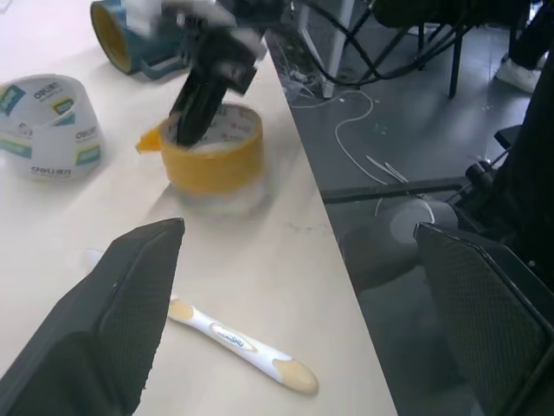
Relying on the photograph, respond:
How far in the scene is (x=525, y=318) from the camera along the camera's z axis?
0.198 feet

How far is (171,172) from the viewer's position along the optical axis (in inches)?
11.50

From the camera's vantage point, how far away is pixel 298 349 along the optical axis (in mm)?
242

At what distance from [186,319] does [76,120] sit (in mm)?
205

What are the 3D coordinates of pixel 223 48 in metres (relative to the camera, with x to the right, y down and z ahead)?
(-0.038, -0.116, 0.245)

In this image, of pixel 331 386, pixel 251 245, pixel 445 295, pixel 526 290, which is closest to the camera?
pixel 526 290

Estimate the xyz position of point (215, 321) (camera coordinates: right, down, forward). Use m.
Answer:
(-0.045, 0.082, 0.250)

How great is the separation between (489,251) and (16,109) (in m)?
0.390

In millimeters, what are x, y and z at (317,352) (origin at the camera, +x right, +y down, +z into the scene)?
(29, 101, 241)

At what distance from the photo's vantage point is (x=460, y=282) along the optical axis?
3.17 inches

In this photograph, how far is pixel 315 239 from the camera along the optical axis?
1.008 feet

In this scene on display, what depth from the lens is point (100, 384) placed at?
0.199ft

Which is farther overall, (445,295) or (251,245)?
(251,245)

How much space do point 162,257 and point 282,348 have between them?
0.601 feet

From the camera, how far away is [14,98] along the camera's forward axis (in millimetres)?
314

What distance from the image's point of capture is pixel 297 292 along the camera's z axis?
10.73 inches

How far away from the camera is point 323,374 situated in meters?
0.231

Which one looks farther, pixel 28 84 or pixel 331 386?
pixel 28 84

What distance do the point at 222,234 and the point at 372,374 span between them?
0.163m

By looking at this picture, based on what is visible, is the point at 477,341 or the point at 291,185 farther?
the point at 291,185

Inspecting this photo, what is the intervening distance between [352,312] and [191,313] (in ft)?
0.398

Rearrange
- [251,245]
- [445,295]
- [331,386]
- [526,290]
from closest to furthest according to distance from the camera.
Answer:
[526,290] < [445,295] < [331,386] < [251,245]

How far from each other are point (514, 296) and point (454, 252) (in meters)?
0.020
